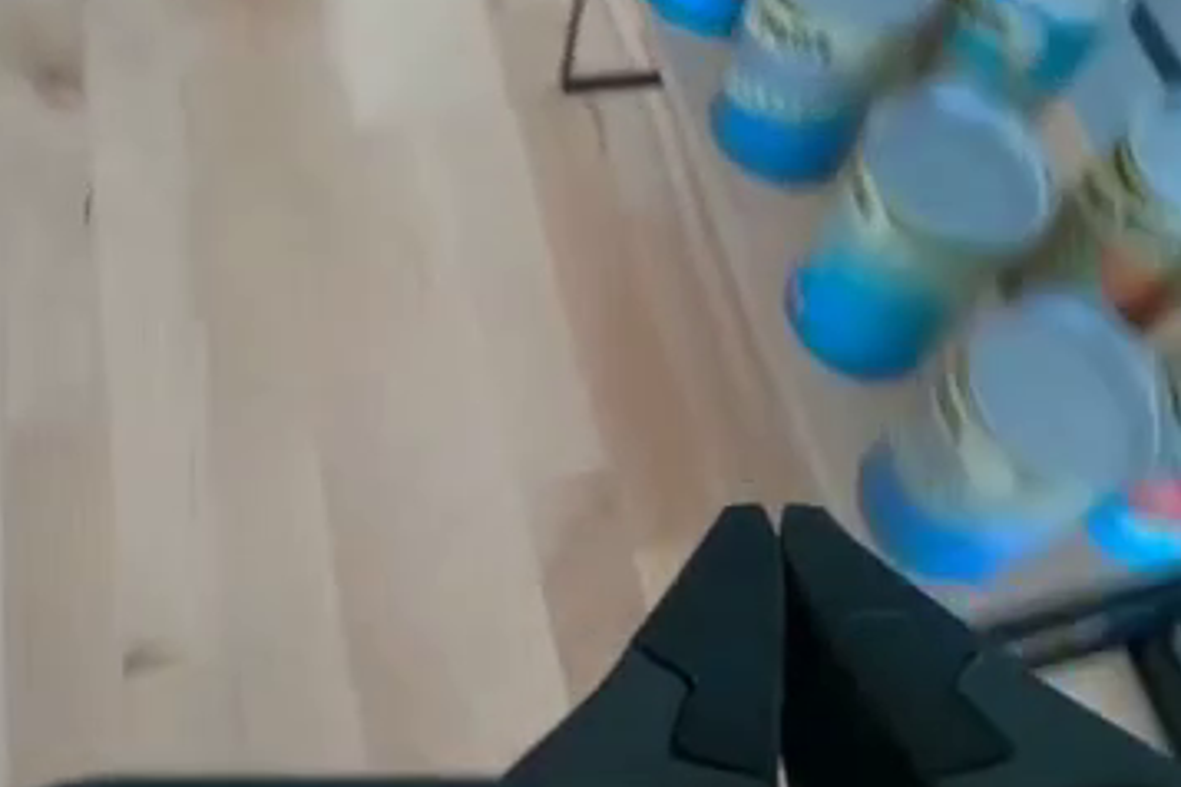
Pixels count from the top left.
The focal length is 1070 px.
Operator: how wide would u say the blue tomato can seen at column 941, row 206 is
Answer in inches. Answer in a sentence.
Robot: The width of the blue tomato can seen at column 941, row 206 is 2 in.
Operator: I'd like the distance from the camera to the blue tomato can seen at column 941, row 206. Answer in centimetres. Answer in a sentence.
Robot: The distance from the camera to the blue tomato can seen at column 941, row 206 is 35 cm.
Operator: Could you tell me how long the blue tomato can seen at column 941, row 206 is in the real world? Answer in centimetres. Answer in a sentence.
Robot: End to end, the blue tomato can seen at column 941, row 206 spans about 11 cm.
